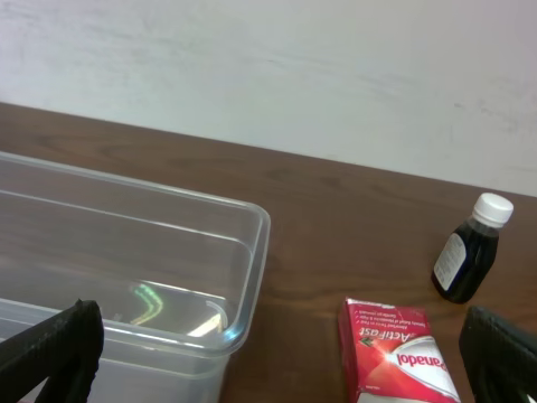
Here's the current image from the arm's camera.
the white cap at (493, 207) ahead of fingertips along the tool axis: 22.4cm
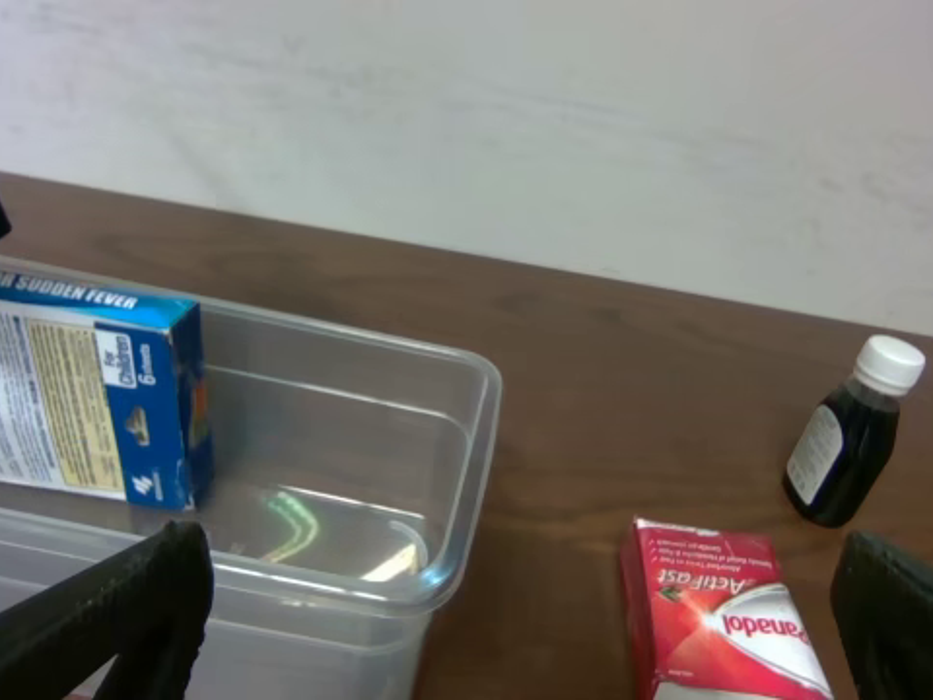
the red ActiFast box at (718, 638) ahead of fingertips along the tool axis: 10.6cm
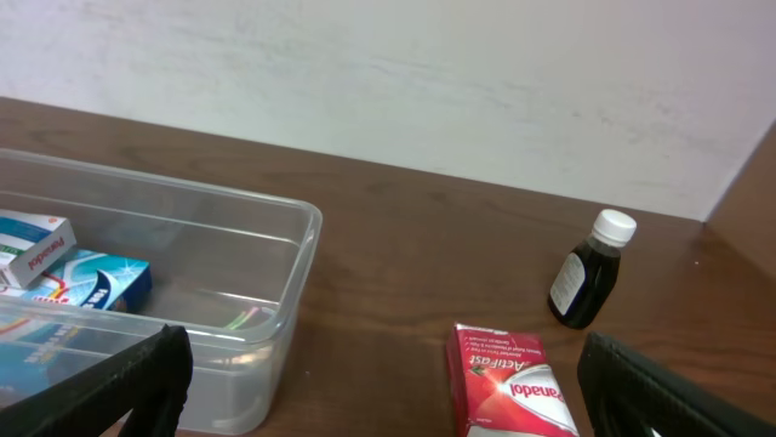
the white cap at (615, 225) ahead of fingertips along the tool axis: 22.3cm
